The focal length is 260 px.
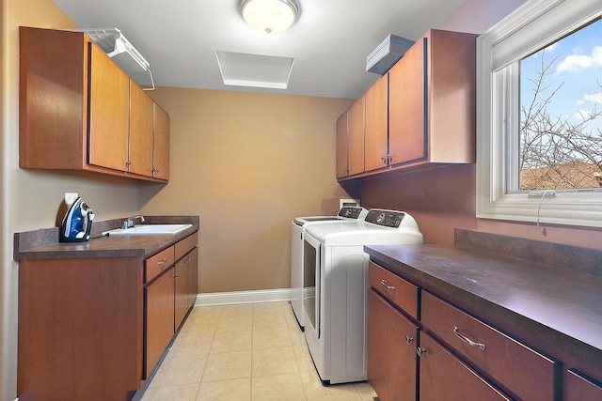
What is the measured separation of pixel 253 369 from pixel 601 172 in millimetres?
2111

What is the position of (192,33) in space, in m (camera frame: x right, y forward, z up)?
(-0.78, 1.86, 1.21)

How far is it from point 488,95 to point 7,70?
245cm

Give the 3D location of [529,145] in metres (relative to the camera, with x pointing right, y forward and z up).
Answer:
(1.14, 1.29, 0.28)

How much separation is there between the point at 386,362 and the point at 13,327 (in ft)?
6.16

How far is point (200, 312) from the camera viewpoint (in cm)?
264

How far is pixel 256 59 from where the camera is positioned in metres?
2.38

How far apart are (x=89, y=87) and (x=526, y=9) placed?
2.25 meters

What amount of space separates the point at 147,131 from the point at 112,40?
0.70 metres

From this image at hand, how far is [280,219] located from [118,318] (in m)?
1.79

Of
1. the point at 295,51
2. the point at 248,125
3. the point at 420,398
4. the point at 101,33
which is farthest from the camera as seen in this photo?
the point at 248,125

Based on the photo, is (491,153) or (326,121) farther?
(326,121)

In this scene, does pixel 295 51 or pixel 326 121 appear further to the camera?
pixel 326 121

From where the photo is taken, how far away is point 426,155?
54.1 inches

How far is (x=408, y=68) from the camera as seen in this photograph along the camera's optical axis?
1.51 meters

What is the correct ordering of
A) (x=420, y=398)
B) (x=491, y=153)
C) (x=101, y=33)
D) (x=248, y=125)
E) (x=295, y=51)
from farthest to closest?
(x=248, y=125) → (x=295, y=51) → (x=101, y=33) → (x=491, y=153) → (x=420, y=398)

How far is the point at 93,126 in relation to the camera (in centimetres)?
149

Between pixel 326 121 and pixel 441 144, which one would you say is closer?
pixel 441 144

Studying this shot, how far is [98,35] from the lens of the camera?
1625 millimetres

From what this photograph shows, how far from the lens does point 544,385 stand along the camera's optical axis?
57 centimetres

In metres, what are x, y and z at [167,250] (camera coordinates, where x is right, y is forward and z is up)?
(-0.94, 1.82, -0.35)

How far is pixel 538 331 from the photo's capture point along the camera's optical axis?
1.85 feet

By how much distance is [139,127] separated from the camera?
208cm
